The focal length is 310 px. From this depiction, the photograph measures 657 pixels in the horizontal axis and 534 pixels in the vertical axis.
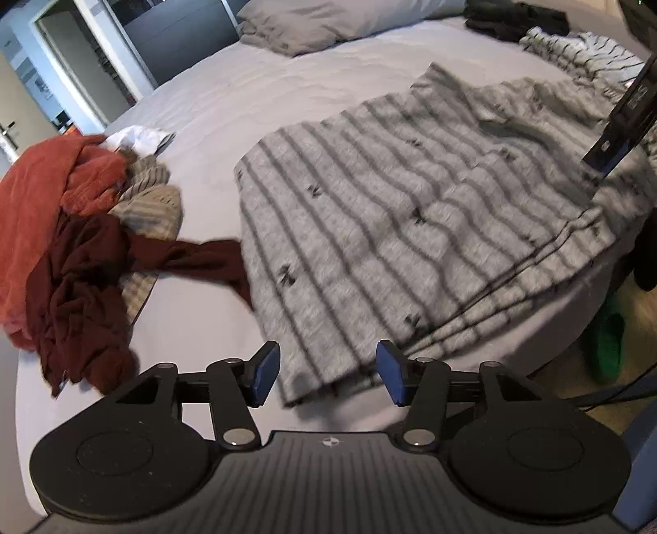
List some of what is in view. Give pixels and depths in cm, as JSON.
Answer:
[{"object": "grey bed", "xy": [288, 103], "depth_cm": 47.9}]

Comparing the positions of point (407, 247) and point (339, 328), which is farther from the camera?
point (407, 247)

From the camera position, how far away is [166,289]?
0.996 feet

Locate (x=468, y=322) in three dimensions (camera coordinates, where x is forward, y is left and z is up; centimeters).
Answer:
(19.1, -9.3, -3.3)

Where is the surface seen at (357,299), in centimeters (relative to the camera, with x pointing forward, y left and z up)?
(20.6, -1.8, -1.7)

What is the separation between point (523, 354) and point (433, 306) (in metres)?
0.093

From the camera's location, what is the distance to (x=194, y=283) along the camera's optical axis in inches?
11.61

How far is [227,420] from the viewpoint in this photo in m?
0.065

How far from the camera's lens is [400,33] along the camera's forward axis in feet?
1.977

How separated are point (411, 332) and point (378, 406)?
0.058m

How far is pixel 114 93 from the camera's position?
2.610 meters

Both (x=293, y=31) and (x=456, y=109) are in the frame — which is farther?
(x=293, y=31)

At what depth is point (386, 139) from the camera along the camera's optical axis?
29.1cm

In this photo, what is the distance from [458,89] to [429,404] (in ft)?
1.144

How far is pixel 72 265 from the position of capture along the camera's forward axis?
0.870ft

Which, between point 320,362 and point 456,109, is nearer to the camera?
point 320,362

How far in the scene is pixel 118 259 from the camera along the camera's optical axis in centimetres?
30.1

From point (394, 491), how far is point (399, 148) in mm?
296
